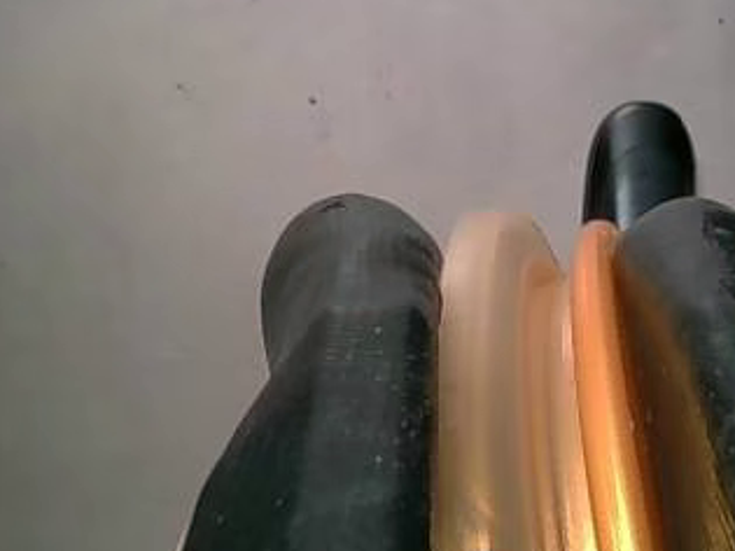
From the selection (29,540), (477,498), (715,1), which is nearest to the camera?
(477,498)

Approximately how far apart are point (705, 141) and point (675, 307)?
0.593 m

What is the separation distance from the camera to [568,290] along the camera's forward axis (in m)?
0.103

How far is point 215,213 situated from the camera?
0.695 meters

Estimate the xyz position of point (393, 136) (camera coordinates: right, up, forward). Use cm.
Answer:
(1.8, 9.8, 66.1)

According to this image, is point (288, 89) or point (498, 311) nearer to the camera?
point (498, 311)

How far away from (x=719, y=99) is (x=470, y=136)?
0.174m

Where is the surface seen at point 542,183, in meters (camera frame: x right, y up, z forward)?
(0.122, 0.064, 0.650)

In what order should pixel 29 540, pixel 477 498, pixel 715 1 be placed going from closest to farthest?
pixel 477 498, pixel 715 1, pixel 29 540

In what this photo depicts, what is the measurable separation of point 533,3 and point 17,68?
0.370m

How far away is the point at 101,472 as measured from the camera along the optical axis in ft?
2.481

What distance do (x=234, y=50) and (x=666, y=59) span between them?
0.300 metres

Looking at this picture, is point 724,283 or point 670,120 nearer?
point 724,283

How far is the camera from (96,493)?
30.03 inches

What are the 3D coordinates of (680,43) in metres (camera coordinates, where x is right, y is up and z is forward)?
(0.212, 0.158, 0.616)

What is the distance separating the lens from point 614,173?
0.611 metres

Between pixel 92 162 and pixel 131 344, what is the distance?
0.138m

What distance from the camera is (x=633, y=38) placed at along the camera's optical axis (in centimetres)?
62.0

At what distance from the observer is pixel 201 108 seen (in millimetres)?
680

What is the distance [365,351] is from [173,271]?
65.2 centimetres

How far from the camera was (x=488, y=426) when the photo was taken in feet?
0.266

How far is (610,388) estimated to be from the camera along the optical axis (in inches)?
3.29
